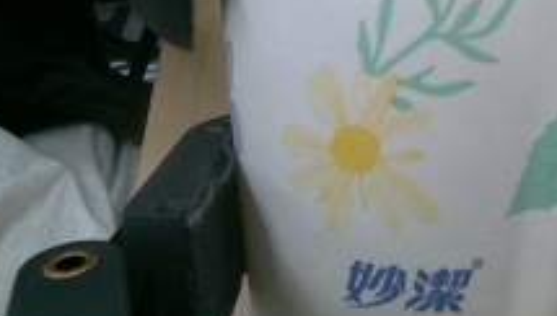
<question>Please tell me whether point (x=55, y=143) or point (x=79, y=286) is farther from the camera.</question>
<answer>Point (x=55, y=143) is the farther one.</answer>
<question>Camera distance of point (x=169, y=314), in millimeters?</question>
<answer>It's about 72 mm away.</answer>
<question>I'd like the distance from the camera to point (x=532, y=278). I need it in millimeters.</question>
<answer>About 70 mm from the camera.</answer>
